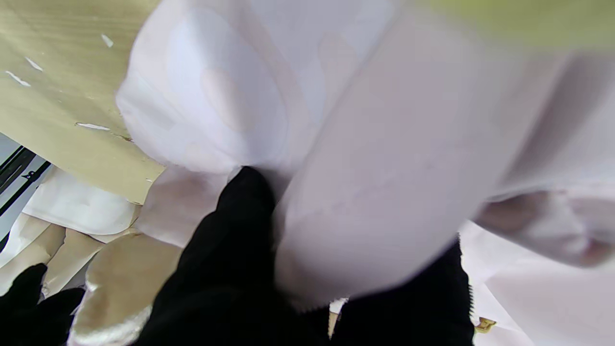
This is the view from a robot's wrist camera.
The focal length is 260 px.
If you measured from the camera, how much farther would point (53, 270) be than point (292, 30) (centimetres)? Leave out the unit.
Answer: 67.3
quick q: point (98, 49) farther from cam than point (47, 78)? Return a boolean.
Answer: false
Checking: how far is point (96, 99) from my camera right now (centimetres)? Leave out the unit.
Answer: 25.9
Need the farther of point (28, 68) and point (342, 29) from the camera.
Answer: point (28, 68)
